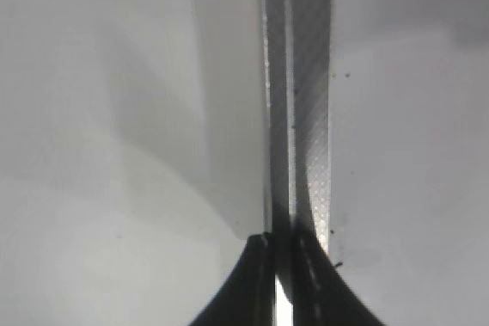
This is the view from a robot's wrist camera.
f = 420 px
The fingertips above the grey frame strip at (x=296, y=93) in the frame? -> no
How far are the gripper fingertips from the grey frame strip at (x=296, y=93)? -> 5.3 cm
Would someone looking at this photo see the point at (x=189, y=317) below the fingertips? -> yes
